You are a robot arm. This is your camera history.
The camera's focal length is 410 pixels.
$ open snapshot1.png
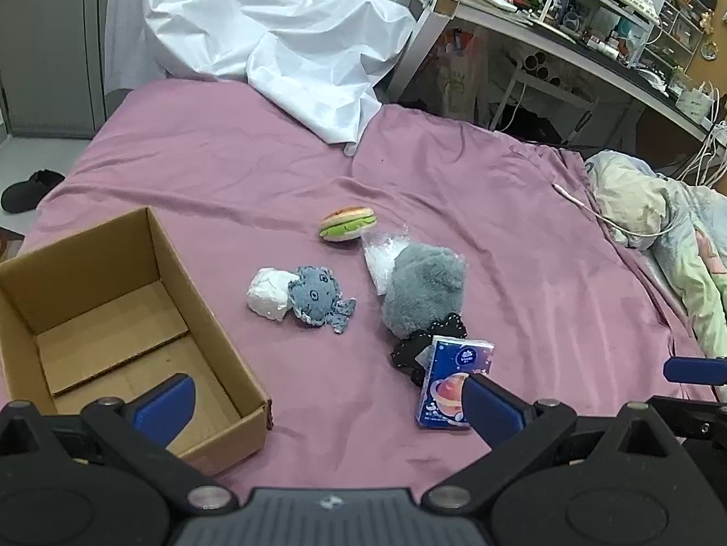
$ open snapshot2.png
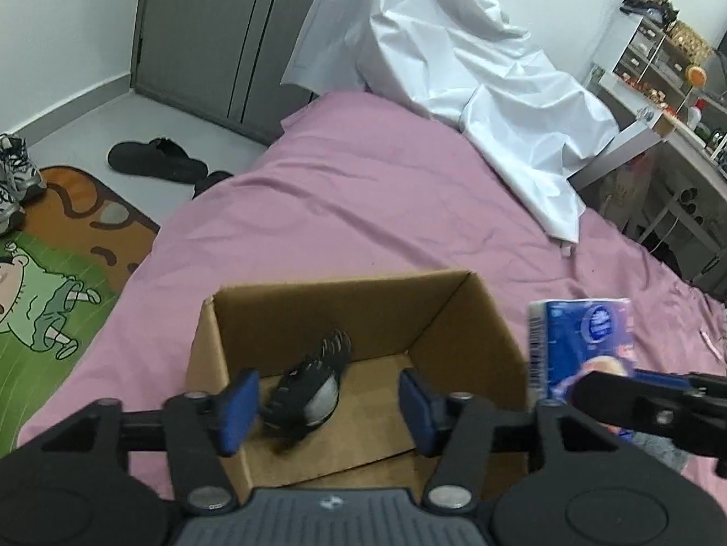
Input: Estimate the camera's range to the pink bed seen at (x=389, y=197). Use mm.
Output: ~425 mm
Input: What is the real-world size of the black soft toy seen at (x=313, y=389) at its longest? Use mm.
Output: ~69 mm
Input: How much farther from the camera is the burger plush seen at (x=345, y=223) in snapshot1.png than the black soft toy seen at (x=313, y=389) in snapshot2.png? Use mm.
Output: 208 mm
